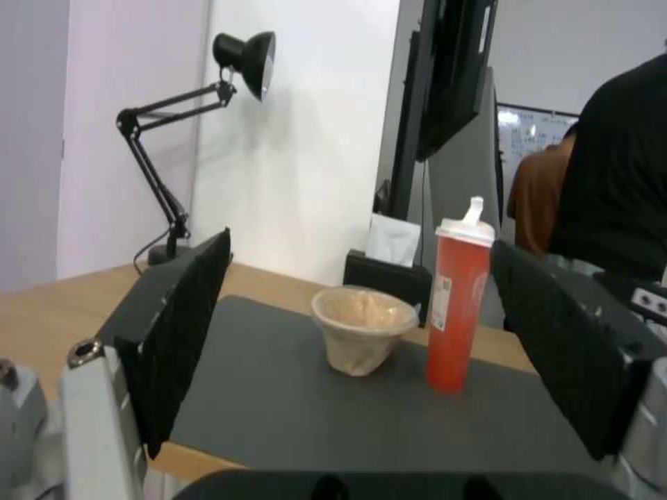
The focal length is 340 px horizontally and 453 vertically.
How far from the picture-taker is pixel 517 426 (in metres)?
0.433

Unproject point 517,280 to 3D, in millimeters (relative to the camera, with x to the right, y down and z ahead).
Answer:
(62, 8, 112)

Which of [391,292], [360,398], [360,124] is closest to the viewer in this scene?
[360,398]

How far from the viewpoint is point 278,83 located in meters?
0.946

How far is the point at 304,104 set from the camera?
0.939 metres

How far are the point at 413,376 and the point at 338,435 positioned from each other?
196 millimetres

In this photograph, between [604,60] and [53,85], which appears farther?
[604,60]

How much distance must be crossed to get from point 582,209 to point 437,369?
3.423 ft

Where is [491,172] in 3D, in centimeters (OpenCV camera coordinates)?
(83.0, -30.2, 174.5)

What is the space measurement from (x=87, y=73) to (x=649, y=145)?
1.706 metres

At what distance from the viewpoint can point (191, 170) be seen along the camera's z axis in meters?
0.966

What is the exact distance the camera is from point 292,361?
0.486m

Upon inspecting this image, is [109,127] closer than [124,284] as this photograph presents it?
No

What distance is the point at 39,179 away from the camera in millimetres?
935

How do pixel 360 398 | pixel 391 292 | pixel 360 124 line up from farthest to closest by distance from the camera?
1. pixel 360 124
2. pixel 391 292
3. pixel 360 398

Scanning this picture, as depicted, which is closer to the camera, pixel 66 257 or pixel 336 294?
pixel 336 294

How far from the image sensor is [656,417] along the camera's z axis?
7.1 cm

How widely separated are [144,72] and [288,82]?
0.420m

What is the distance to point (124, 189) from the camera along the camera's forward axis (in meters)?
0.989

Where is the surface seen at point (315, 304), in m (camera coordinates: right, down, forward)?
(-0.024, 0.059, 0.491)

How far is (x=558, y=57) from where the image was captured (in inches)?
102.12

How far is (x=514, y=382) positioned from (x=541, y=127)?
101.30 inches

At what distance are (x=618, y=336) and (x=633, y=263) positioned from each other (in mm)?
1332
